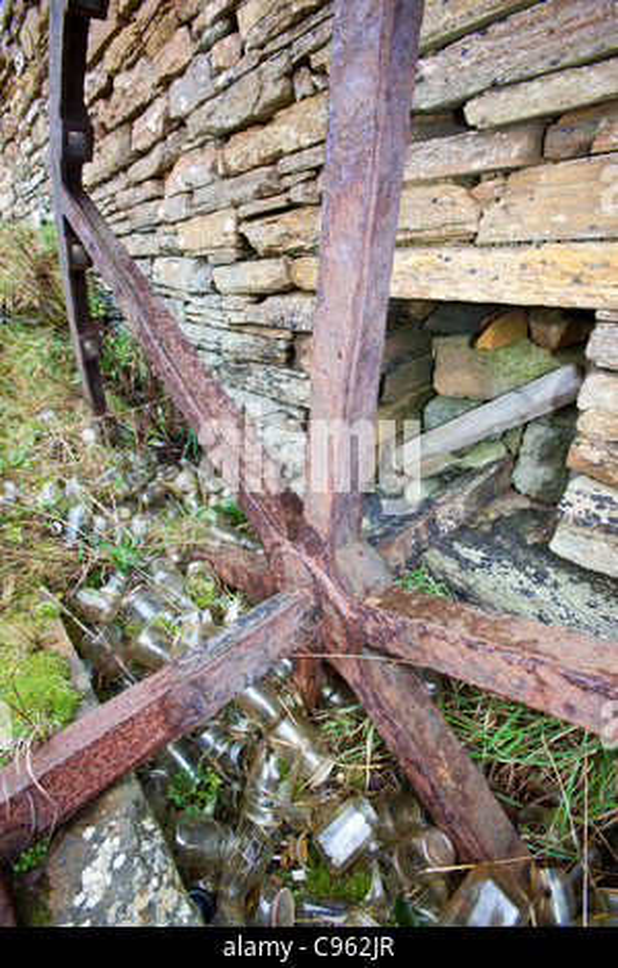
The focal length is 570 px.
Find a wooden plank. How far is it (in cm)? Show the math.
Position in the image: (487, 421)
Edge pixels: (394, 468), (579, 375)
Apparent size = √((579 - 394)² + (468 - 375)²) = 207 px
Physical size ≈ 55.8 cm
Distance from the camera = focal length · physical size / apparent size = 570 · 55.8 / 207 = 153.7 cm
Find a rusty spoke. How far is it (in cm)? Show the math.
Position in the image: (192, 382)
Edge pixels: (64, 192), (291, 534)
Apparent size = √((291 - 64)² + (534 - 192)²) = 410 px
Physical size ≈ 93.3 cm
Distance from the camera = focal length · physical size / apparent size = 570 · 93.3 / 410 = 129.7 cm
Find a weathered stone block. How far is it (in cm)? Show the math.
Position in the image: (474, 153)
Edge pixels: (406, 163), (540, 141)
Apparent size = √((540 - 406)² + (163 - 141)²) = 136 px
Physical size ≈ 29.4 cm
Distance from the camera = focal length · physical size / apparent size = 570 · 29.4 / 136 = 123.2 cm
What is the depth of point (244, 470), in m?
1.206
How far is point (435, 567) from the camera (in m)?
1.555
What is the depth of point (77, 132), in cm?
163.0
